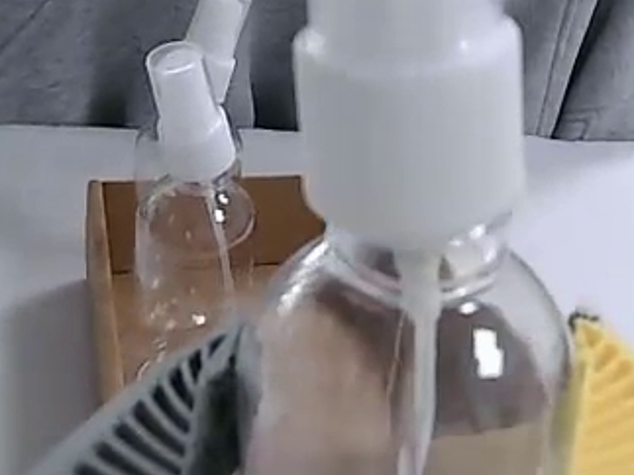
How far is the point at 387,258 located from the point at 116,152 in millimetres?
369

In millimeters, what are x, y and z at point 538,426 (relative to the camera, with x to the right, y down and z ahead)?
(24, 20, 98)

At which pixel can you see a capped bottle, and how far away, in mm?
(405, 75), 83 mm

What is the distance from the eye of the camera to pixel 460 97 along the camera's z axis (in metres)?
0.085

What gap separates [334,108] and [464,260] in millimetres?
21

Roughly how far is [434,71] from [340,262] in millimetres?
24

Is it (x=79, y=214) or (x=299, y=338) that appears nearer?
(x=299, y=338)

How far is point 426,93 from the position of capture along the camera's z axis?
0.276 feet

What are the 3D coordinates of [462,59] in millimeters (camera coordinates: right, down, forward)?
(14, -17, 84)

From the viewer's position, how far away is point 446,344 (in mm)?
92

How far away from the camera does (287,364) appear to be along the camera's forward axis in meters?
0.101

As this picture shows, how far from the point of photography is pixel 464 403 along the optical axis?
0.094 meters

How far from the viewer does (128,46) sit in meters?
0.454

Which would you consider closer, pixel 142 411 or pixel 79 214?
pixel 142 411

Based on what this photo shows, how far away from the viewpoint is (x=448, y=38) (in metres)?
0.083

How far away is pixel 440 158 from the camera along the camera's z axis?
87mm

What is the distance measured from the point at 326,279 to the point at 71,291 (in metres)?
0.293

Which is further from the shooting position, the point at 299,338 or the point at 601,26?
the point at 601,26
